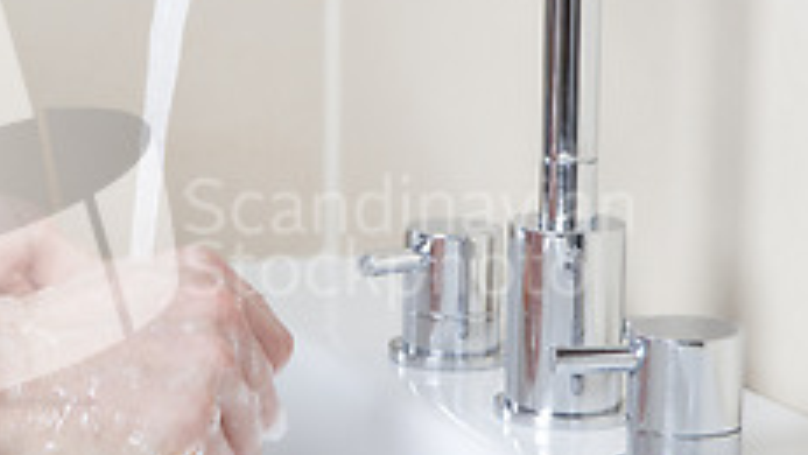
[request] Please, the length of the faucet base plate near x=557, y=418? Tell me briefly.
[reply] 0.05 m.
